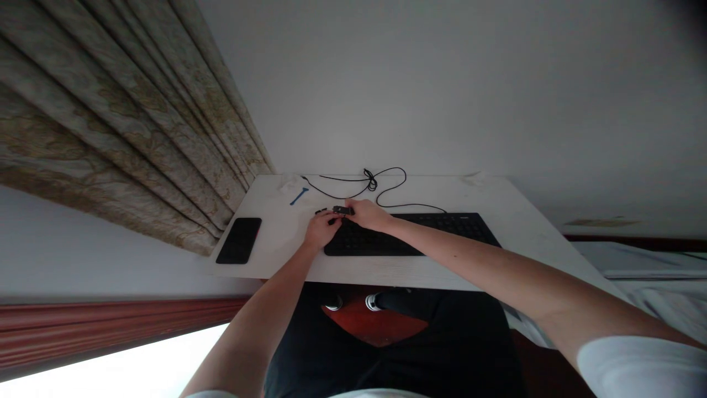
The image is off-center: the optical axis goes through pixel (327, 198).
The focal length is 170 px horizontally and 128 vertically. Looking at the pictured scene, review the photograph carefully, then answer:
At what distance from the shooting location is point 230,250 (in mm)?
442

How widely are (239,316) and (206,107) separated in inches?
19.59

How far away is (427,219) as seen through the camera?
0.46 meters

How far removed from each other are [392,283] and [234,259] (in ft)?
1.24

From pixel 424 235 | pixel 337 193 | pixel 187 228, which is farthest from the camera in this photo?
pixel 337 193

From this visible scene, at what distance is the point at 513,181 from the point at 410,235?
67.3 cm

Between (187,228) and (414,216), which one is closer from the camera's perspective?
(187,228)

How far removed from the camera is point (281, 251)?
1.452ft

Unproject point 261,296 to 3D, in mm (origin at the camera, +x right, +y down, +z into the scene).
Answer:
(-112, 223, 294)

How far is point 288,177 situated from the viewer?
62.0cm

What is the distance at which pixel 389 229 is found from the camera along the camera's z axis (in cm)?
33.6

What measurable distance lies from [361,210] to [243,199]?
1.317 ft

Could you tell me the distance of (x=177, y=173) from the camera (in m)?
0.29

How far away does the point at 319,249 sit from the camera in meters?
0.40

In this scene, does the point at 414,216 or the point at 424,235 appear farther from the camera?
the point at 414,216

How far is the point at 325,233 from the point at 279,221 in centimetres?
16.6

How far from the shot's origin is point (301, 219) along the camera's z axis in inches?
19.98

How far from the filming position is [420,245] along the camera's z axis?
0.30 m

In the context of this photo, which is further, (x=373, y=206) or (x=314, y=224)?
(x=314, y=224)

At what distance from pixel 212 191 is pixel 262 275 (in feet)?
0.96

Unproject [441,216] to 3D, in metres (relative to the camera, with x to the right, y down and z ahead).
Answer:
(0.305, 0.064, 0.457)

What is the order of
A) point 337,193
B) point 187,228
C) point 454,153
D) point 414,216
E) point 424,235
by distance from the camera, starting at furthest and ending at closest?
point 454,153, point 337,193, point 414,216, point 187,228, point 424,235

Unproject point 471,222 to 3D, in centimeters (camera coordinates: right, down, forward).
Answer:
(37.5, 8.2, 44.7)
